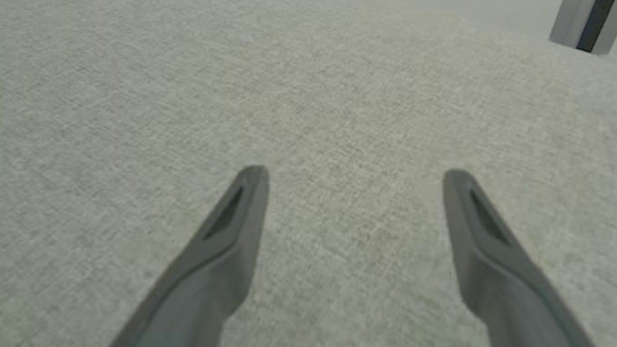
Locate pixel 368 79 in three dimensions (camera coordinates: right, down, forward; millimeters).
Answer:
(26, -41, 192)

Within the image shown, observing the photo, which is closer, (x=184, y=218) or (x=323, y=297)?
(x=323, y=297)

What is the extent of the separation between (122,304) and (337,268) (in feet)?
0.174

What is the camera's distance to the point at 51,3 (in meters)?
0.250

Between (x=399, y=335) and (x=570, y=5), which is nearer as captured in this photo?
(x=399, y=335)

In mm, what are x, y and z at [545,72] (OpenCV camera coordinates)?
(120, -51, 211)

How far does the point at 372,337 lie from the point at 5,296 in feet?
0.295

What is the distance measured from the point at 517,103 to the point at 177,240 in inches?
5.73

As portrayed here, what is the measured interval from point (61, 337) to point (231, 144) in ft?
0.245

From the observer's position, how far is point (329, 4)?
0.271 meters

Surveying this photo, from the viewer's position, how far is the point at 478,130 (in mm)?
165

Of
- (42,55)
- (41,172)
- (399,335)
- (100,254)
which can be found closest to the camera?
(399,335)

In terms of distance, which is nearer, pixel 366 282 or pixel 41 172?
pixel 366 282

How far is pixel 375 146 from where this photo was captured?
15.6 centimetres

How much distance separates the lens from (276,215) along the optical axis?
0.133 metres

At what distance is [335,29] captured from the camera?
0.236 metres

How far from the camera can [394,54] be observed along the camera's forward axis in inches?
8.47

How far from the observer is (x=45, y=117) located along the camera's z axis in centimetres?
17.1

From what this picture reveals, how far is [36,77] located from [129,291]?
12.1 centimetres

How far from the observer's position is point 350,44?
221mm

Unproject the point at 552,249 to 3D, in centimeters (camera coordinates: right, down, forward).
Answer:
(7.0, 2.2, 12.1)

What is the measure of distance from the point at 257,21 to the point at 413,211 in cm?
15.2

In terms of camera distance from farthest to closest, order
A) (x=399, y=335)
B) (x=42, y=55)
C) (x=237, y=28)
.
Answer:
1. (x=237, y=28)
2. (x=42, y=55)
3. (x=399, y=335)
